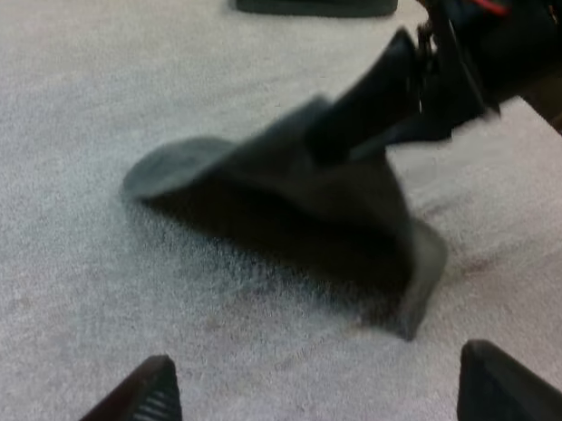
**Estimate the camera's range to the surface at (x=0, y=198).**
approximately 431 millimetres

**Estimate the camera's range to the surface at (x=423, y=98).**
approximately 310 millimetres

**Estimate the camera's range to the surface at (x=287, y=228).**
approximately 478 millimetres

**Estimate the camera's range to the surface at (x=518, y=34).**
approximately 283 millimetres

**Estimate the camera's range to the surface at (x=553, y=330).**
approximately 487 millimetres

**Estimate the camera's range to the surface at (x=142, y=79).**
approximately 537 millimetres

**how far away is the surface at (x=0, y=198) from the surface at (x=423, y=98)**
approximately 323 millimetres

**How far does the camera sit from the surface at (x=4, y=259)?**
approximately 405 millimetres

